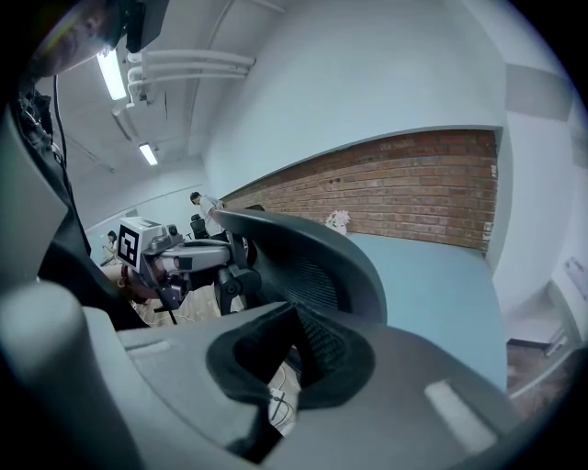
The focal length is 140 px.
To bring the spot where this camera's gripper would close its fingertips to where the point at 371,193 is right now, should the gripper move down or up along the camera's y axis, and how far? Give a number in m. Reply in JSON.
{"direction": "up", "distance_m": 0.362}

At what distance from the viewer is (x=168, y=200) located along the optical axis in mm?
3721

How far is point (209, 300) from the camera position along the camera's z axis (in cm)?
185.5

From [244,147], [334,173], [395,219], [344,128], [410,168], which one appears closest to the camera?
[410,168]

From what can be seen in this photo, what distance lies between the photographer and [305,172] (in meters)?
1.33

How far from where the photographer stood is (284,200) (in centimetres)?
175.0

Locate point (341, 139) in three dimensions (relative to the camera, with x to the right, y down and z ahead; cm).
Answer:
(32.1, -66.6, 83.5)

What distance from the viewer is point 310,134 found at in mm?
988

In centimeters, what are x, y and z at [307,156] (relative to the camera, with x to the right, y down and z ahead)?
(10.3, -66.9, 110.1)

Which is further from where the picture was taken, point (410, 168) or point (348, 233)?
point (348, 233)

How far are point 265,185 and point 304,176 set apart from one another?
813mm

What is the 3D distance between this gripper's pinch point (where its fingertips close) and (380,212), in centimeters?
108.7

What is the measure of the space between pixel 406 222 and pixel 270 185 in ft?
5.35

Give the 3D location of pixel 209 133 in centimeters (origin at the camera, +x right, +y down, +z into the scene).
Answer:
(-207.2, -245.4, 263.1)

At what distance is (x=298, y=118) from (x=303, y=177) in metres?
0.56

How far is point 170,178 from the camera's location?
11.969 ft

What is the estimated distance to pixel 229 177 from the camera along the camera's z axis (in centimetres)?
261.5

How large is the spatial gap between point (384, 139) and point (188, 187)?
5.62 metres

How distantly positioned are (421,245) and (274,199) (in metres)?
1.72

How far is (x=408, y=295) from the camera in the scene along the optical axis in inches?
17.95

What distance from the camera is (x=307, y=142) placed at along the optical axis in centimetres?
104.2

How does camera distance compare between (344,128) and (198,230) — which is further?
(198,230)

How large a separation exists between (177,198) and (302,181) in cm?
492.5

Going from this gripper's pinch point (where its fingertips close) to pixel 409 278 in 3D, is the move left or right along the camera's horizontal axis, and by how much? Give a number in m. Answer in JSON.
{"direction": "right", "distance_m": 0.545}

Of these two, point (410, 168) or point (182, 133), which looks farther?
point (182, 133)

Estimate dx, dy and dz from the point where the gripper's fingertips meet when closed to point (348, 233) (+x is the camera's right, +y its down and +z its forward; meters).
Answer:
(0.481, -0.060, 1.085)

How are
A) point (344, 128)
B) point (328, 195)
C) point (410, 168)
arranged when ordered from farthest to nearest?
point (328, 195), point (344, 128), point (410, 168)
